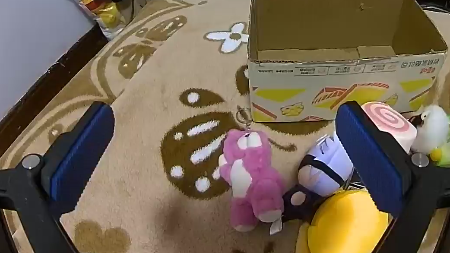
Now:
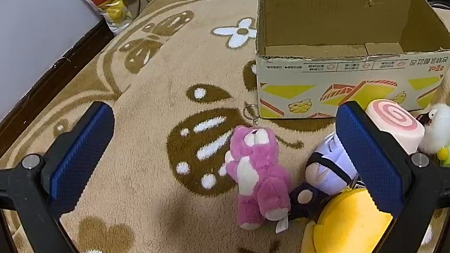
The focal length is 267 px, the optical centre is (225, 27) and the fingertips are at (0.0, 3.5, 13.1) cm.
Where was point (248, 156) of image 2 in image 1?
[241, 159]
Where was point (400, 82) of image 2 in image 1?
[391, 84]
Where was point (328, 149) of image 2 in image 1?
[321, 151]
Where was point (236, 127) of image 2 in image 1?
[229, 130]
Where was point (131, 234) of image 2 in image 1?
[126, 237]
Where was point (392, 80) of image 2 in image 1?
[384, 83]
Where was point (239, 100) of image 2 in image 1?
[232, 104]
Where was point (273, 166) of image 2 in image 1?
[266, 169]
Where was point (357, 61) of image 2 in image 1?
[348, 64]
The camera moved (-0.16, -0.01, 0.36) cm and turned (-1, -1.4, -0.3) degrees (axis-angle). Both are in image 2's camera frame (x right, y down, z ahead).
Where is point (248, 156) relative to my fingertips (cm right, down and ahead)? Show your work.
Match in image 1: (241, 159)
Lens distortion: too large to triangulate
Depth: about 24.1 cm
Right of the camera: about 2.3 cm
Down from the camera: about 12.8 cm
Offset = (right, down, depth) - fingertips = (2.3, 12.8, 24.1) - (0.0, 3.5, 13.1) = (2.3, 9.3, 11.0) cm
Between the fingers? no
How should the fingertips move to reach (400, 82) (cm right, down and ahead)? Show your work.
Match in image 1: (391, 84)
Lens distortion: too large to triangulate
Depth: about 25.2 cm
Right of the camera: about 20.0 cm
Down from the camera: about 6.3 cm
Offset = (right, down, depth) - fingertips = (20.0, 6.3, 25.2) - (0.0, 3.5, 13.1) = (20.0, 2.8, 12.1) cm
Between the fingers? no
